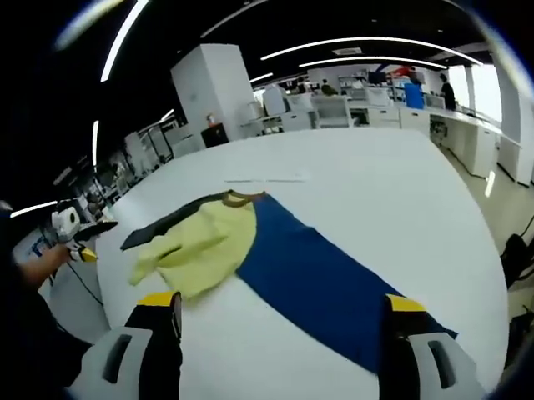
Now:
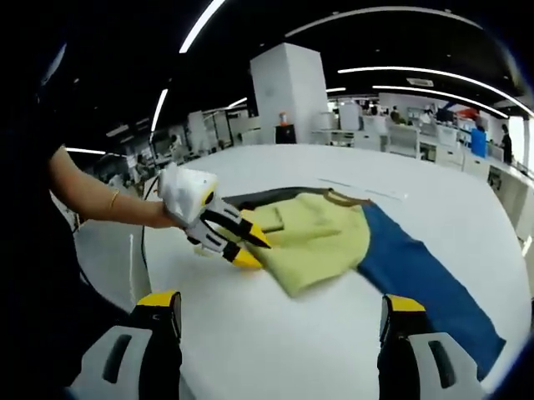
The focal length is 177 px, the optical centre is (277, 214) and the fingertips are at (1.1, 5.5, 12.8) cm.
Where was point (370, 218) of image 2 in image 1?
[260, 213]
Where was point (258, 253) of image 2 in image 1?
[164, 274]
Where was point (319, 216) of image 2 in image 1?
[211, 224]
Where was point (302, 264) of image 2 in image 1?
[190, 279]
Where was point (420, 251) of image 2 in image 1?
[312, 238]
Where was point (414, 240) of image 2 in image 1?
[305, 227]
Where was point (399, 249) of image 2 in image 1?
[285, 241]
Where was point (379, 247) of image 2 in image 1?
[262, 244]
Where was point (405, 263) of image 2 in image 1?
[290, 256]
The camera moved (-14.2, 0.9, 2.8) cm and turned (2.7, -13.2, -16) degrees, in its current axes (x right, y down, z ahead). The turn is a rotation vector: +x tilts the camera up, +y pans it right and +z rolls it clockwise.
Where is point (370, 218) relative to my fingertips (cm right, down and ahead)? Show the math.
In image 1: (260, 213)
Lens distortion: too large to triangulate
Depth ≈ 32.1 cm
Right of the camera ≈ 18.8 cm
Down from the camera ≈ 0.8 cm
From the fingertips = (right, down, depth) - fingertips = (18.8, 0.8, 32.1) - (1.1, 5.5, 12.8) = (17.7, -4.7, 19.3) cm
Is that point where the fingertips would close? no
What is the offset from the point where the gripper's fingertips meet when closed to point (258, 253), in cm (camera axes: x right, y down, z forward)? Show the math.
In image 1: (164, 274)
Lens distortion: too large to triangulate
Depth ≈ 29.4 cm
Right of the camera = (x - centre x) · depth / focal length = (258 - 277) · 29.4 / 177 = -3.2 cm
Down from the camera = (y - centre y) · depth / focal length = (253 - 214) · 29.4 / 177 = 6.5 cm
From the fingertips = (right, down, depth) - fingertips = (-3.2, 6.5, 29.4) - (1.1, 5.5, 12.8) = (-4.3, 1.0, 16.6) cm
Is that point where the fingertips would close? no
